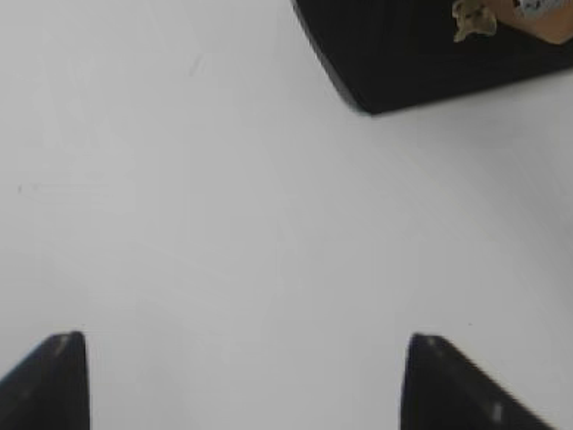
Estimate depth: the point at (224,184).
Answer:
approx. 41.9 centimetres
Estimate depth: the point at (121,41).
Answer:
approx. 50.1 centimetres
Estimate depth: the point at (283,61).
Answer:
approx. 49.8 centimetres
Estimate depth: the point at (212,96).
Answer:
approx. 46.9 centimetres
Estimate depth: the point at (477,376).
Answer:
approx. 10.4 centimetres
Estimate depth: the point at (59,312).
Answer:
approx. 35.6 centimetres
